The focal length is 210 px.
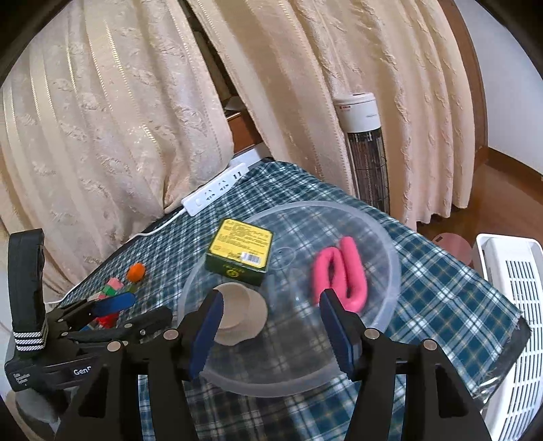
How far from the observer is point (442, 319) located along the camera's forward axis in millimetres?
117

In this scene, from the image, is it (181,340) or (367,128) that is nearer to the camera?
(181,340)

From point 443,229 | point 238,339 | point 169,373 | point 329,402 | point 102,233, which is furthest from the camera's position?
point 443,229

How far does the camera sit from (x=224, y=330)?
16.6cm

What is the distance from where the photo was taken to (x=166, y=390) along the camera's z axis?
0.149 feet

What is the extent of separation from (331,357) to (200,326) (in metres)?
0.12

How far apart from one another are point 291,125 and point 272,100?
9.1cm

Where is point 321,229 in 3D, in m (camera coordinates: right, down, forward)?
(0.062, -0.012, 0.262)

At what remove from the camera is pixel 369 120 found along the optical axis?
0.44m

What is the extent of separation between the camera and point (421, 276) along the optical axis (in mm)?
155

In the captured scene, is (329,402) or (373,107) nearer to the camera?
(329,402)

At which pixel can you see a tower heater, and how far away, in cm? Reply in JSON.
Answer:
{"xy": [367, 149], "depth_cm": 51.0}

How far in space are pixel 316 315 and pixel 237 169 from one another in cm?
42.2

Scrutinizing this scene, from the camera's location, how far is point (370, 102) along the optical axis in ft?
1.34

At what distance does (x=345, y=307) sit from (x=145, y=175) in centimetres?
52.3

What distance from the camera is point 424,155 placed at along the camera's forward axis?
718 mm

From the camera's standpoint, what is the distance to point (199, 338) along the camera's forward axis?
0.08 m

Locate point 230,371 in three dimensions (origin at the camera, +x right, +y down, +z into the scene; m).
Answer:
(-0.039, 0.123, 0.162)
